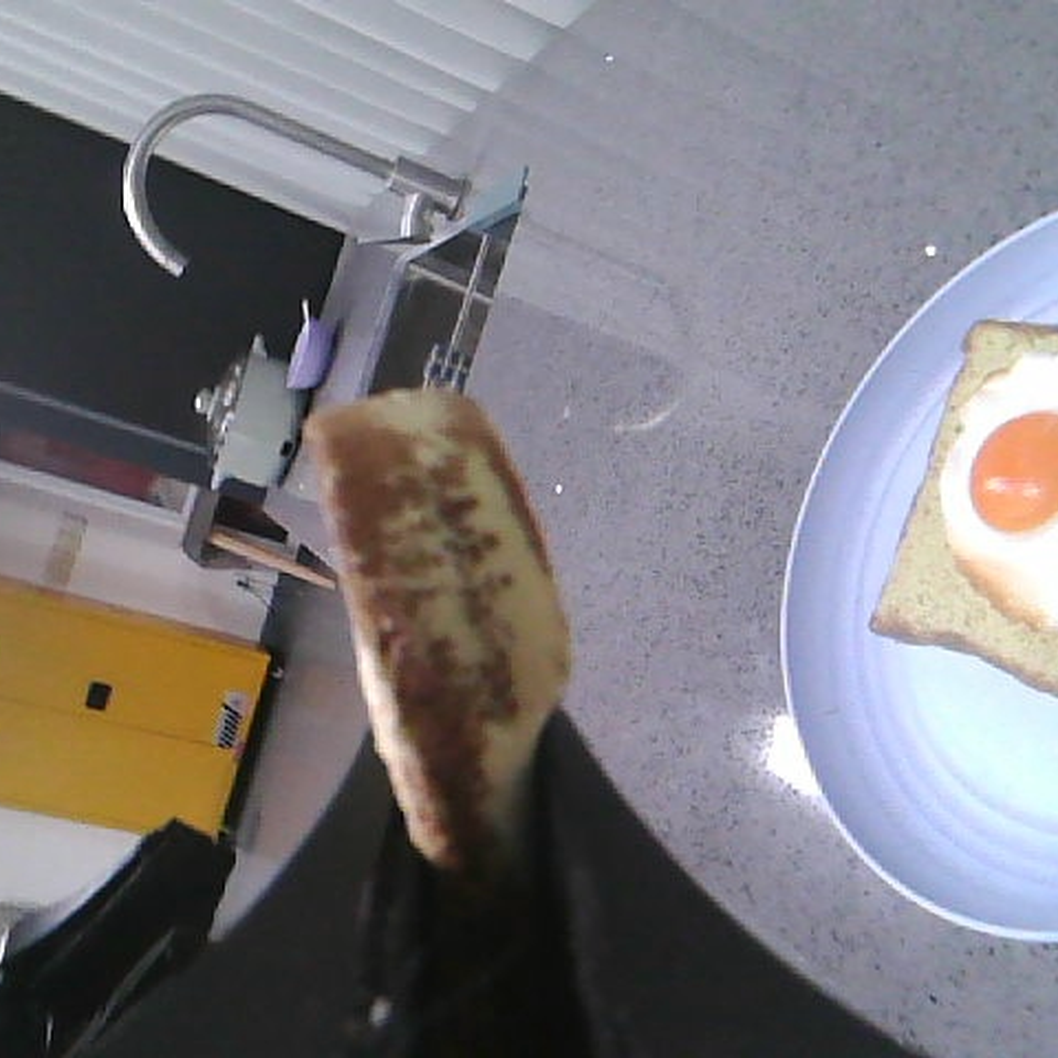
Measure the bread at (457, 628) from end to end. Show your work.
Physical span ≈ 4.8 cm
Edge pixels: (403, 390), (513, 869)
Span in the image = √((513 - 403)² + (869 - 390)²) = 491 px
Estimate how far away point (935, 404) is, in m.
0.401
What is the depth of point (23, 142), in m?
2.041
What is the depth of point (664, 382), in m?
0.655
